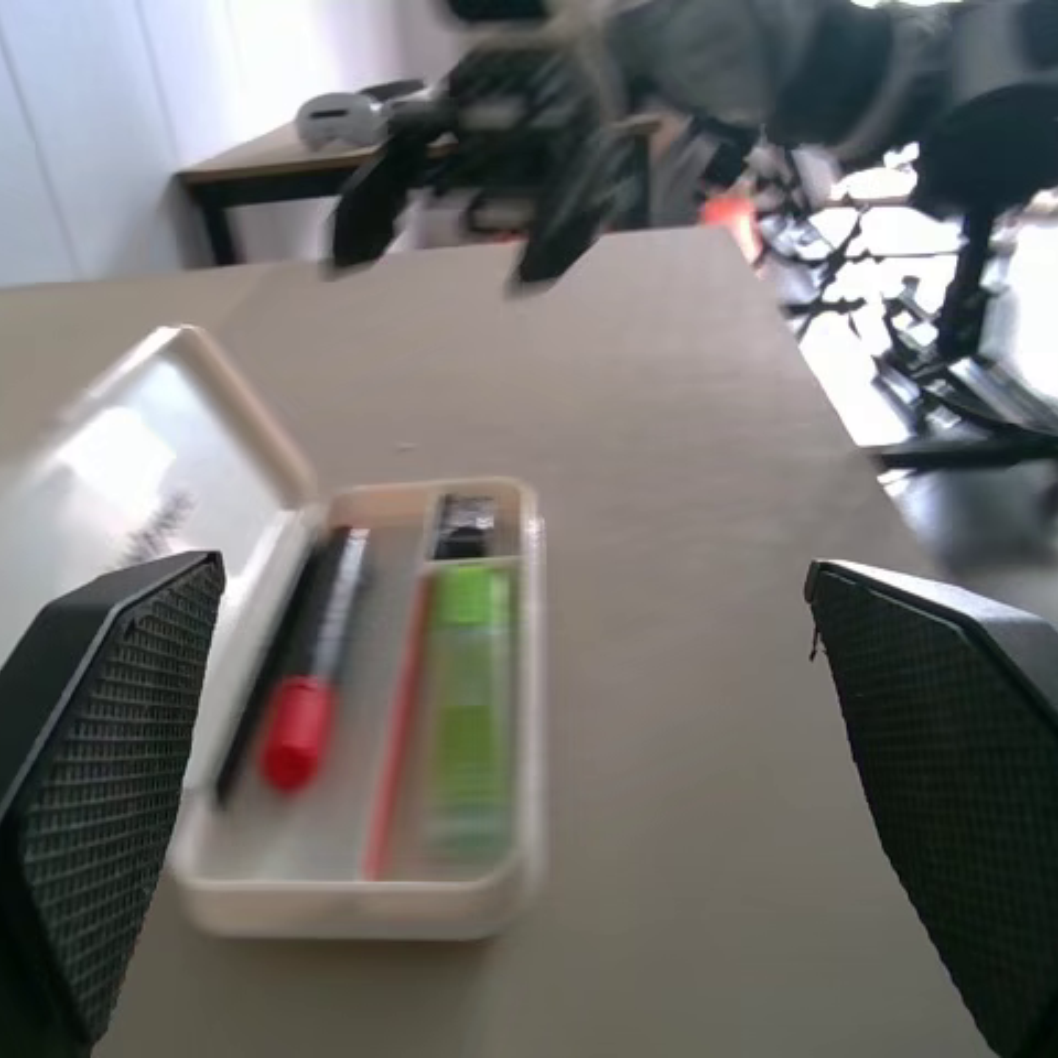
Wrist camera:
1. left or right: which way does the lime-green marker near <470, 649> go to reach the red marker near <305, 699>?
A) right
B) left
B)
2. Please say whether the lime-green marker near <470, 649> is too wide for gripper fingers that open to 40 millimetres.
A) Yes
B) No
B)
